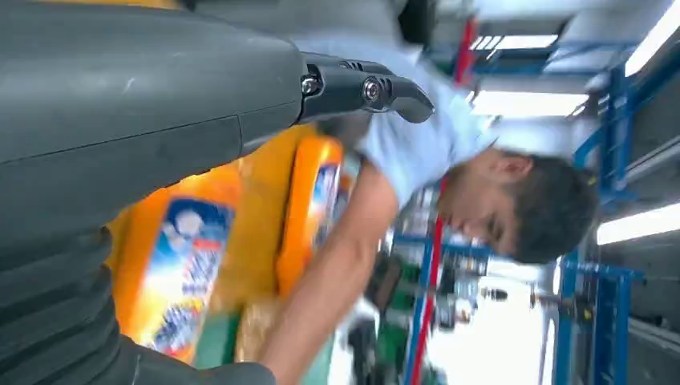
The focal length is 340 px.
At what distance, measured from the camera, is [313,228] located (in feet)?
1.729

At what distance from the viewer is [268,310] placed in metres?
0.538
